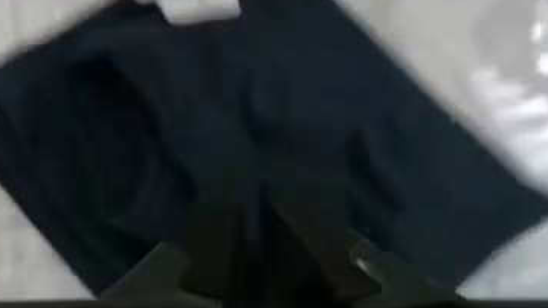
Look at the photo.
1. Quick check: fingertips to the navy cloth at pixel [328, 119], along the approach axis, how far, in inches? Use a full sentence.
Along the gripper's pointing direction, the navy cloth at pixel [328, 119] lies ahead of the fingertips by 4.9 inches.
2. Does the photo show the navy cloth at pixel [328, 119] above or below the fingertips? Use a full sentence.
In the photo, the navy cloth at pixel [328, 119] is above the fingertips.
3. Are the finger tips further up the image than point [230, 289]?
Yes.
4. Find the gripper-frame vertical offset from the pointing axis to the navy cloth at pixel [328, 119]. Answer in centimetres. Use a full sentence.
The up/down offset of the navy cloth at pixel [328, 119] from the tool axis, in gripper coordinates, is 2.7 centimetres down.
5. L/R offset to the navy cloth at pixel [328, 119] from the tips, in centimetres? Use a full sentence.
The left/right displacement of the navy cloth at pixel [328, 119] relative to the tool tip is 5.0 centimetres to the right.
